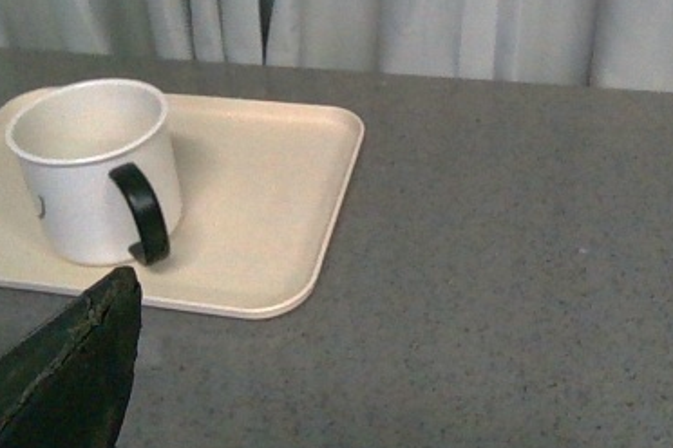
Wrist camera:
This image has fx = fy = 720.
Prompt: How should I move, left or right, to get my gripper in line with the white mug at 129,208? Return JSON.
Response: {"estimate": "left"}

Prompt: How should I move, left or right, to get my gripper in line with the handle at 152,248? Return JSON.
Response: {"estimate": "left"}

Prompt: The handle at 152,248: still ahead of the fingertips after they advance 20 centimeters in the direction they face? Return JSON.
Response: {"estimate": true}

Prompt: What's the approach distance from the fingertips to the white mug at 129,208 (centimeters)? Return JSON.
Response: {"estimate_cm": 25.7}

